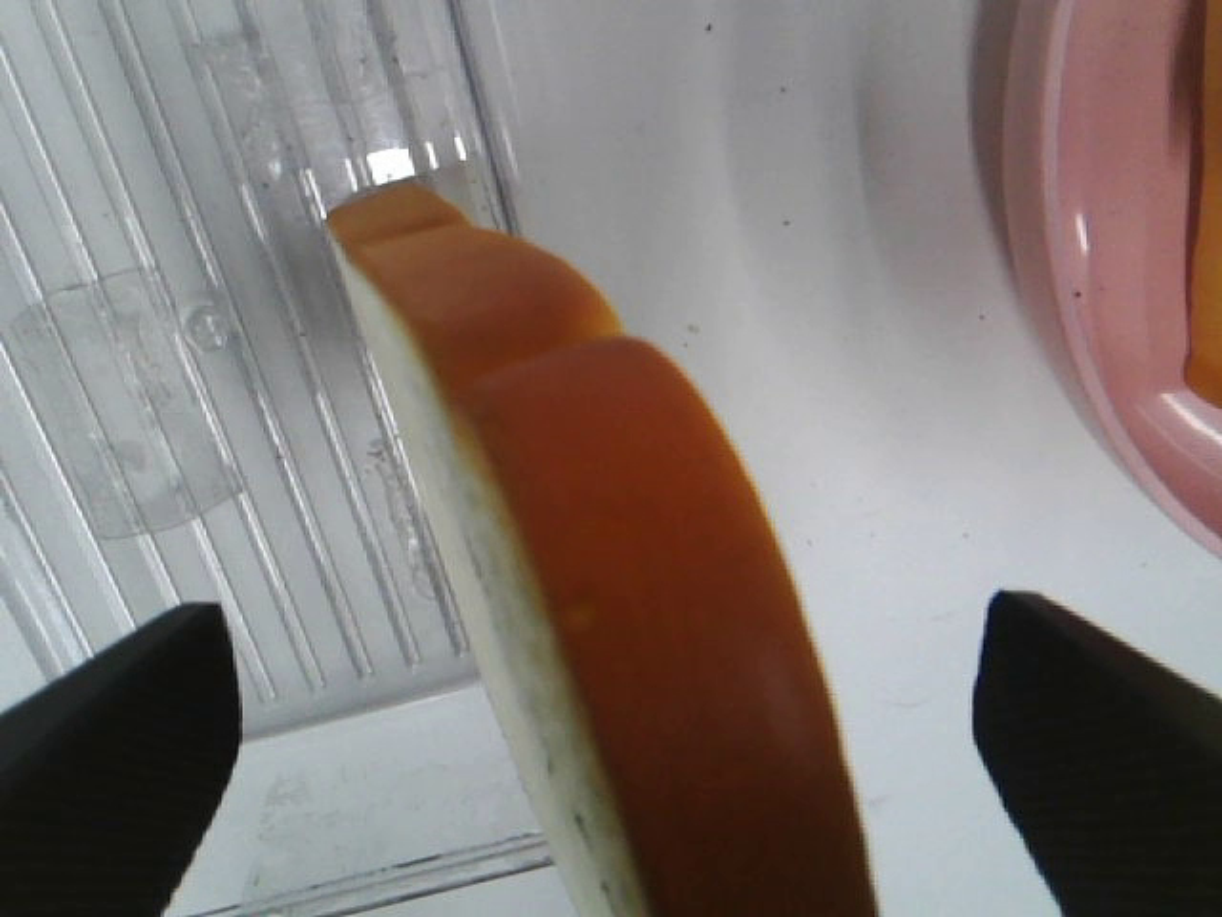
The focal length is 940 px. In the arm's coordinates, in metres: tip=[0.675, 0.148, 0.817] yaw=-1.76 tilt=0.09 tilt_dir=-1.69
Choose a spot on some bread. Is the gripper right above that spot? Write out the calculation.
Bread: pixel (631, 631)
Going straight down, the gripper lands at: (565, 427)
Gap right in the picture: about -0.004 m
Gap up in the picture: about 0.035 m (measured in the arm's xy plane; from this camera angle, the point appears below the landing spot)
Picture right, in the arm's axes = (cos(yaw), sin(yaw)) = (cos(-1.76), sin(-1.76)) = (-0.188, -0.982)
Picture up, in the arm's axes = (-sin(yaw), cos(yaw)) = (0.982, -0.188)
Move = gap right * picture right + gap up * picture up = -0.004 * (-0.188, -0.982) + 0.035 * (0.982, -0.188) = (0.035, -0.003) m
Target = tip + move = (0.675, 0.148) + (0.035, -0.003) = (0.710, 0.145) m
Distance to move = sqrt(0.035^2 + (-0.003)^2) = 0.035 m
Lined up (within 0.02 m)? 0.035 >= 0.02, so no
